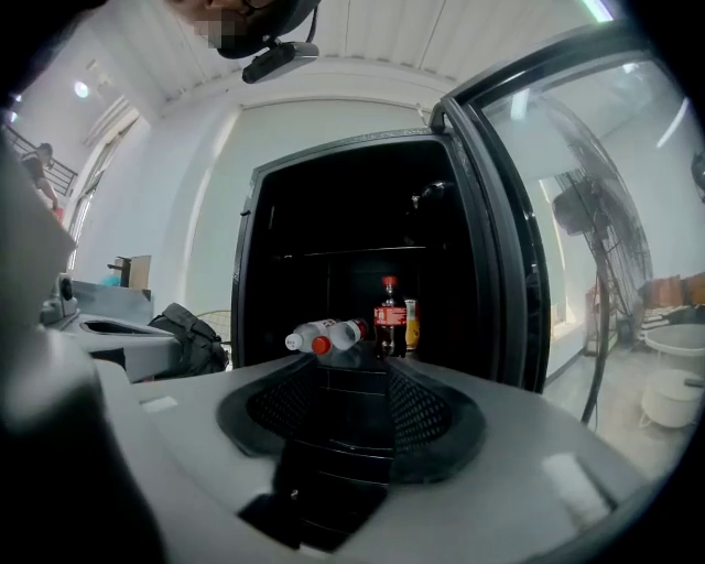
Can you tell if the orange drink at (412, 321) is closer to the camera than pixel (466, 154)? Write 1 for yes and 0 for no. 0
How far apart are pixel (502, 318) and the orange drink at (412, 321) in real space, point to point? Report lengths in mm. Somewhere around 205 millimetres.
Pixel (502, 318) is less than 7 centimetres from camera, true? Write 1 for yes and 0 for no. 0
